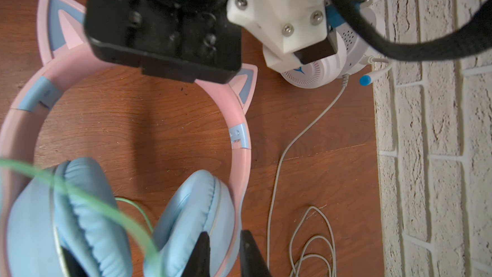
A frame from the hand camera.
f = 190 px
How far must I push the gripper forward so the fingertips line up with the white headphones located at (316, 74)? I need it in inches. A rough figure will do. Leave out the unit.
8

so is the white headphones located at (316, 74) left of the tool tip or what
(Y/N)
N

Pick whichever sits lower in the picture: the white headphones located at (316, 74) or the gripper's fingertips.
the gripper's fingertips

